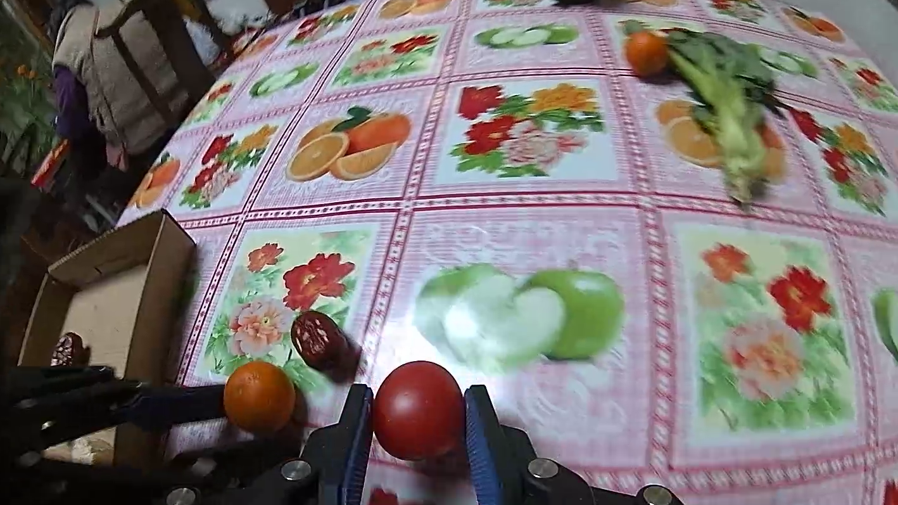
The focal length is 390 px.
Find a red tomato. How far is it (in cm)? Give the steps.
Location: (417, 403)
Edges: (418, 361), (418, 459)
Span in pixels = 459 - 361 = 98 px
Physical span ≈ 3.0 cm
Distance from the camera = focal length · physical span / span in pixels = 390 · 3.0 / 98 = 11.9 cm
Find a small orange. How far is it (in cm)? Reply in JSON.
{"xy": [646, 52], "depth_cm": 18.3}
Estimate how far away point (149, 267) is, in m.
0.20
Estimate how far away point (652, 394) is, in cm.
12.3
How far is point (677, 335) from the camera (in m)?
0.13
